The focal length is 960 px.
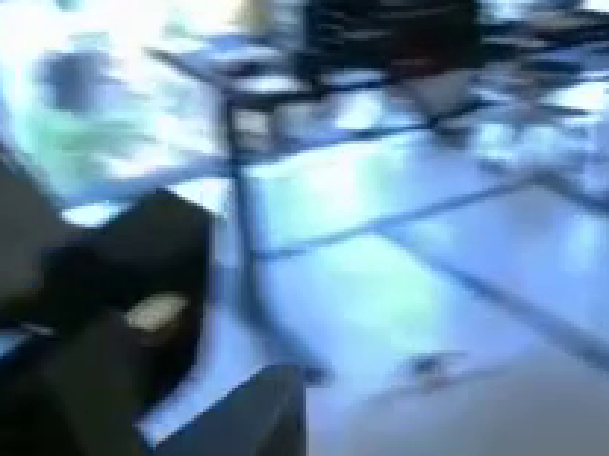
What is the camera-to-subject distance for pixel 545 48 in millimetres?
2559

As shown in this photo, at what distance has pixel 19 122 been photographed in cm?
371.4

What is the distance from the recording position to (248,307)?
2.88 metres

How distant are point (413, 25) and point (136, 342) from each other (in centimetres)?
215.6

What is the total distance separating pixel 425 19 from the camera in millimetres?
2312

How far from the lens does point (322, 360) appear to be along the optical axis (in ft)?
8.45

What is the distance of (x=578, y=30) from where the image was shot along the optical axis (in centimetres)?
260.6

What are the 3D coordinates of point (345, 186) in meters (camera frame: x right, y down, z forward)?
(0.172, -0.159, 3.709)

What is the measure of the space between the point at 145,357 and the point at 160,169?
3.76 meters

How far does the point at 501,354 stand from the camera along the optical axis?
2.51 m

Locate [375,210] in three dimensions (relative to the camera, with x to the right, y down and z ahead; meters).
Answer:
(0.268, -0.064, 3.472)

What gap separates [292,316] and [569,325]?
2.616ft

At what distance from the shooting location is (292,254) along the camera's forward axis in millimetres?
3182

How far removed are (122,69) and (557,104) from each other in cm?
176.2

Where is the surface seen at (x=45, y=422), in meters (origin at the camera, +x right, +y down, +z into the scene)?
(-0.051, 0.039, 0.196)

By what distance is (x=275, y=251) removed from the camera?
3214 mm
